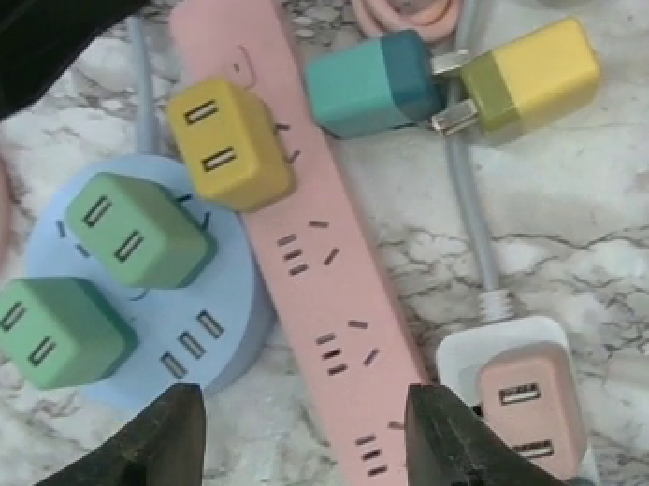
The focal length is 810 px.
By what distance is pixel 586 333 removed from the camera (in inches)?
12.42

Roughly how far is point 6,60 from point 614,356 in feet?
0.776

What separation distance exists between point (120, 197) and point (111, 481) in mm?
208

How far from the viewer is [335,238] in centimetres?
31.8

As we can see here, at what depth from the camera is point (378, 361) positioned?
1.017ft

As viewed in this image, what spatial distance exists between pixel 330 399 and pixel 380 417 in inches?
0.84

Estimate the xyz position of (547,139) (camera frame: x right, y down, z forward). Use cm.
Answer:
(8.9, -4.1, 32.4)

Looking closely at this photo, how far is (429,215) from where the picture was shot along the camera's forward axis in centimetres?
33.6

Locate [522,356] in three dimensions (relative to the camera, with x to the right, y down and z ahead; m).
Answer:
(0.062, 0.036, 0.251)

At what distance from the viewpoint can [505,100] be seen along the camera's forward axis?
289mm

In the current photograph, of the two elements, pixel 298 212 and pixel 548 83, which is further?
pixel 298 212

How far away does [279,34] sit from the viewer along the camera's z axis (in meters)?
0.329

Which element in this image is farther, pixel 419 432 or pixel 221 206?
pixel 221 206

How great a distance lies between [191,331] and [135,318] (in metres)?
0.026

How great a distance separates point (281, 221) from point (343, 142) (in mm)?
49

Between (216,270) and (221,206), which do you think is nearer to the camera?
(221,206)

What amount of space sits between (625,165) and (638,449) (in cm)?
11.1

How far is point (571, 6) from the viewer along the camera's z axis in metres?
0.323

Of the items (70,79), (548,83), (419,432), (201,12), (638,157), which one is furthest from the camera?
(70,79)

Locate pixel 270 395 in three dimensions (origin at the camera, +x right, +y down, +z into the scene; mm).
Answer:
(-23, 67, 351)

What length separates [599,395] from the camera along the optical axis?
31.2 centimetres

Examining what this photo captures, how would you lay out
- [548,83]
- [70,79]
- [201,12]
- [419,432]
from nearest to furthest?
[419,432]
[548,83]
[201,12]
[70,79]

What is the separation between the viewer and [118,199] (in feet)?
0.961
